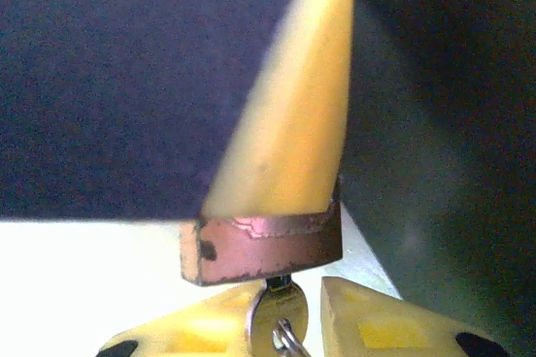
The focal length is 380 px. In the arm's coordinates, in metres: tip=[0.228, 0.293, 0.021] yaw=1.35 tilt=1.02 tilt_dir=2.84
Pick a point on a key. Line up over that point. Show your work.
Key: pixel (275, 317)
Going straight down, the gripper lands at: (296, 296)
Offset right in the picture ≈ -0.007 m
Offset up in the picture ≈ -0.009 m
Picture right, in the arm's axes = (cos(yaw), sin(yaw)) = (cos(1.35), sin(1.35)) = (0.219, 0.976)
Picture up, in the arm's axes = (-sin(yaw), cos(yaw)) = (-0.976, 0.219)
Move = offset right × picture right + offset up × picture up = -0.007 × (0.219, 0.976) + (-0.009) × (-0.976, 0.219) = (0.007, -0.009) m
New position = tip + move = (0.228, 0.293) + (0.007, -0.009) = (0.235, 0.284) m
Length of the move = √(0.007² + (-0.009)²) = 0.011 m
Lined up already (within 0.02 m)? 0.011 < 0.02, so yes
